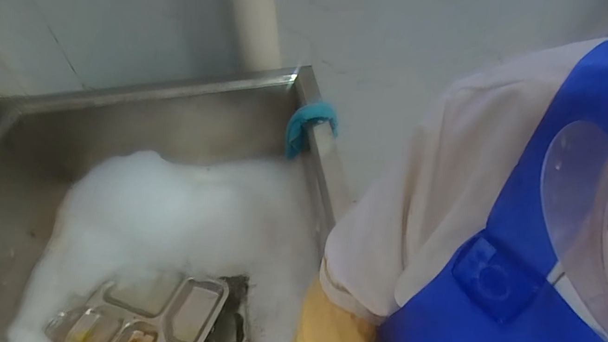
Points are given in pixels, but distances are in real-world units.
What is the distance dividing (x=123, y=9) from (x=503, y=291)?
121.6 centimetres

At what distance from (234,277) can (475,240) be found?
0.753 metres

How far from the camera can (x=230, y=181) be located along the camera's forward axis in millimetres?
1020

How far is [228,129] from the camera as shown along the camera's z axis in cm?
103.8

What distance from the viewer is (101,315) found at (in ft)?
2.690

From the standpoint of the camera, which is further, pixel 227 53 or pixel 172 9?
pixel 227 53

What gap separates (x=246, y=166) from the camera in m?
1.042

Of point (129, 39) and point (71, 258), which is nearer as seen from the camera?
point (71, 258)

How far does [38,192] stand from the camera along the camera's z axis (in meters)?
0.929

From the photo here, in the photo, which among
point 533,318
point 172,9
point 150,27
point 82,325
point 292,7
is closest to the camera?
point 533,318

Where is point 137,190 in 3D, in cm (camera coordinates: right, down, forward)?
(-43.5, 5.0, 92.3)

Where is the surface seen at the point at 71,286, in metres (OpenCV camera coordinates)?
(-0.557, 0.276, 0.847)

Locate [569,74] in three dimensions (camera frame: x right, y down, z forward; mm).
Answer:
(145, -52, 193)

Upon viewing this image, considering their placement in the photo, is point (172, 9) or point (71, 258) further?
point (172, 9)

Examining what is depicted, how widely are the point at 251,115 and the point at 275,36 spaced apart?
287 mm

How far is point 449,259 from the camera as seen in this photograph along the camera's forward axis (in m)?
0.231

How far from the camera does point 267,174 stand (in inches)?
41.11

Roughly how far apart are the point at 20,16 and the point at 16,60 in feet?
0.525

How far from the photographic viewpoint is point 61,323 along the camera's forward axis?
789 mm

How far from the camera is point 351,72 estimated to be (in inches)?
49.95

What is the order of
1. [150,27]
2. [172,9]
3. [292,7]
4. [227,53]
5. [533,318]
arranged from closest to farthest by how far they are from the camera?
[533,318] < [292,7] < [172,9] < [150,27] < [227,53]

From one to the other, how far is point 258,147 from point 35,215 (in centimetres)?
61.1

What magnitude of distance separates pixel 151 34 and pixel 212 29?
0.749ft
